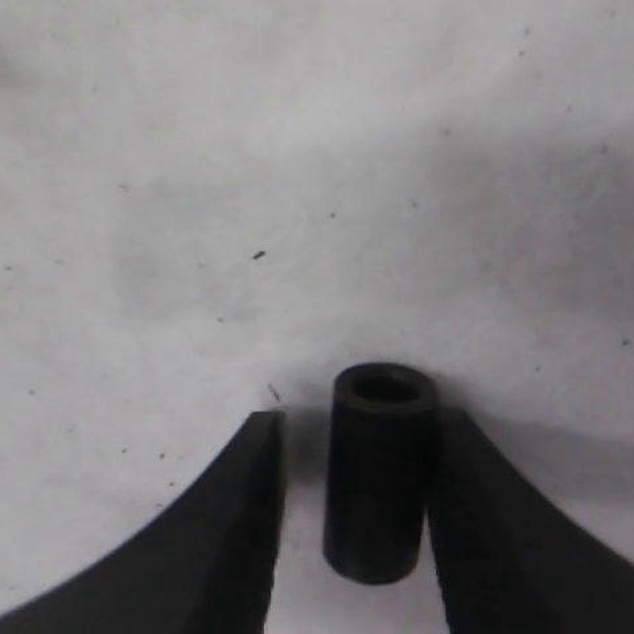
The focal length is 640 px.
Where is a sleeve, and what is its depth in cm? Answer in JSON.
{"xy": [381, 474], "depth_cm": 10.2}
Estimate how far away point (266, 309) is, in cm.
11.3
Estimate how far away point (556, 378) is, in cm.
10.7
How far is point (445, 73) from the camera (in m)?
0.096
